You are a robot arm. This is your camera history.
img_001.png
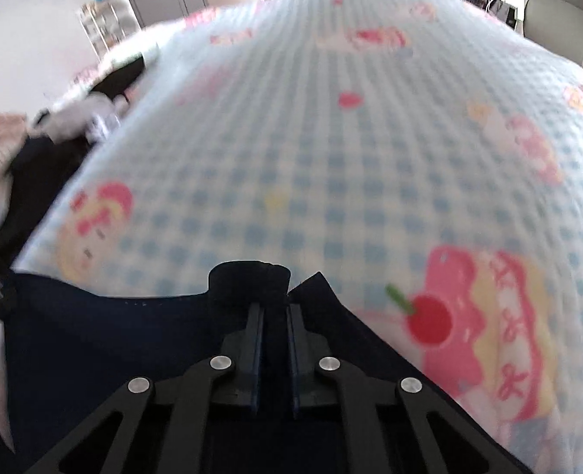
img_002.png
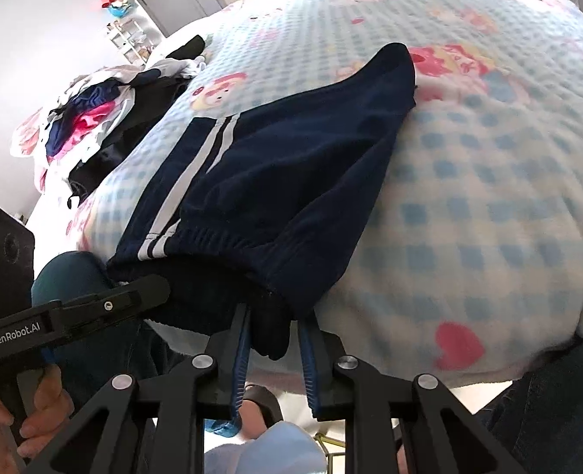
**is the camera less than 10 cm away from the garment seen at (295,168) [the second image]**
No.

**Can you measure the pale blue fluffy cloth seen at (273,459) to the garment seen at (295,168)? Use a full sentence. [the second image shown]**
The real-world distance between the pale blue fluffy cloth seen at (273,459) and the garment seen at (295,168) is approximately 31.9 cm.

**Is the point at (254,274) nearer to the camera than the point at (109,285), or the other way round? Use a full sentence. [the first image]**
Looking at the point at (109,285) and the point at (254,274), the camera sits closer to the point at (254,274).

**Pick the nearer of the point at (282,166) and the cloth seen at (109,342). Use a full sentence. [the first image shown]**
Checking the point at (282,166) against the cloth seen at (109,342), the one with less depth is the cloth seen at (109,342).

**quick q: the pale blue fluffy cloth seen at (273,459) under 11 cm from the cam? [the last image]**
No.

